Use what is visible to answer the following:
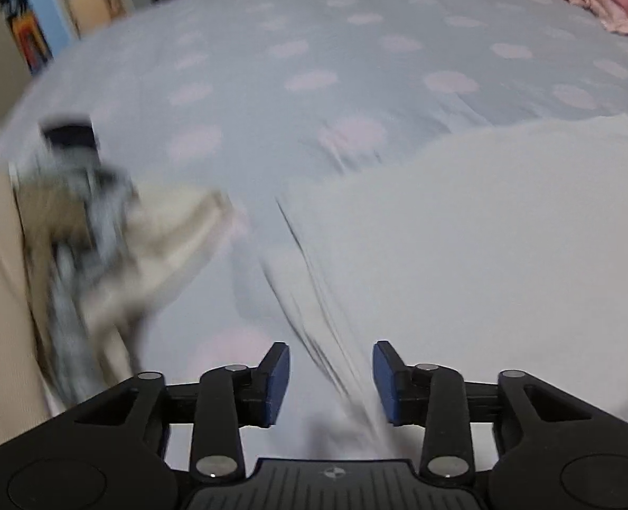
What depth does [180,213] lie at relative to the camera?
1.100 ft

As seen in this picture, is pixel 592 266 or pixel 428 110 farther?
pixel 428 110

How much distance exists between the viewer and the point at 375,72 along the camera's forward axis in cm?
47.4

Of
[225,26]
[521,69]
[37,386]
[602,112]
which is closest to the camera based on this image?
[37,386]

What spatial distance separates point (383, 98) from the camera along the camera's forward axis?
0.431m

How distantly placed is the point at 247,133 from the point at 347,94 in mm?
127

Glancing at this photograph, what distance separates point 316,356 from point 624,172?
1.183 feet

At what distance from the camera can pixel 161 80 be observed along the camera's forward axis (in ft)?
1.862

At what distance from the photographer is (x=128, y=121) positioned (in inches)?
19.64

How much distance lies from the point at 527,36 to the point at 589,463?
70.9cm

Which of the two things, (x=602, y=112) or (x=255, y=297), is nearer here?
(x=255, y=297)

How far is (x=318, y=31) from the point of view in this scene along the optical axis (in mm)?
593

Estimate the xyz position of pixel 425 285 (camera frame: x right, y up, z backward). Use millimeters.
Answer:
(78, -21, -273)

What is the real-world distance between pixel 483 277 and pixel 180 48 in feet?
2.194

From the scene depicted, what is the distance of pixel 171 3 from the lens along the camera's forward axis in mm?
941

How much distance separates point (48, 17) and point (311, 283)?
105.01 inches

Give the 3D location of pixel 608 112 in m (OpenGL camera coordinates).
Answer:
(0.374, 0.188, -0.385)

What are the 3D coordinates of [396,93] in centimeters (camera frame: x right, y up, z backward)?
(9.6, 19.1, -43.5)

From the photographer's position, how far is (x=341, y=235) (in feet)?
1.027

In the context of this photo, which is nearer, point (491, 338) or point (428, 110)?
point (491, 338)

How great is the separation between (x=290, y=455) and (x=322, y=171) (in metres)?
0.246

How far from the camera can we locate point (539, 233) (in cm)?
28.5

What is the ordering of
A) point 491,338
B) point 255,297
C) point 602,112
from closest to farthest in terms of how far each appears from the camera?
point 491,338, point 255,297, point 602,112
